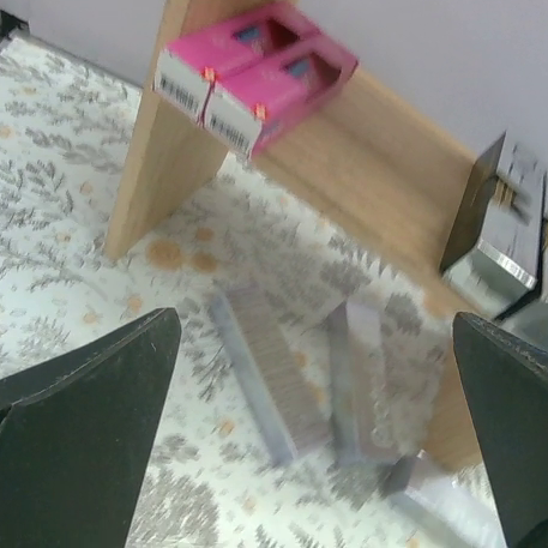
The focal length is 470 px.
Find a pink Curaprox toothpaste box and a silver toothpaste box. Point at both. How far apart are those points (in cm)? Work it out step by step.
Pink Curaprox toothpaste box: at (254, 104), depth ≈ 27.5 cm
Silver toothpaste box: at (489, 263), depth ≈ 29.9 cm
Difference in the image plane ≈ 17.3 cm
Depth difference = 29.9 - 27.5 = 2.4 cm
Straight-line distance = sqrt(difference in the image plane^2 + depth difference^2) = sqrt(17.3^2 + 2.4^2) = 17.5 cm
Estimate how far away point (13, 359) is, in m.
0.367
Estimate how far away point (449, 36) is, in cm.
57.5
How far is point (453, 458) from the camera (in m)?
0.444
